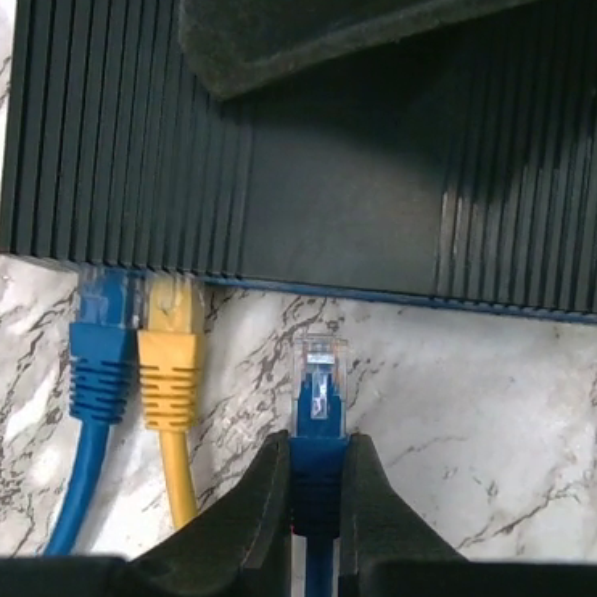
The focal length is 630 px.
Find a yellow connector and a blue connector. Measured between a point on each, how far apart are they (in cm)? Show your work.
Yellow connector: at (172, 337), depth ~ 13.7 cm
Blue connector: at (105, 329), depth ~ 13.6 cm
Gap across the image ~ 1.5 cm
Depth gap = 13.7 - 13.6 = 0.1 cm
Total distance = sqrt(gap across the image**2 + depth gap**2) = sqrt(1.5**2 + 0.1**2) = 1.5 cm
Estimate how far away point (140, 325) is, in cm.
13.9
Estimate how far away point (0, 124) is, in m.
0.15
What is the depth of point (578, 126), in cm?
12.2
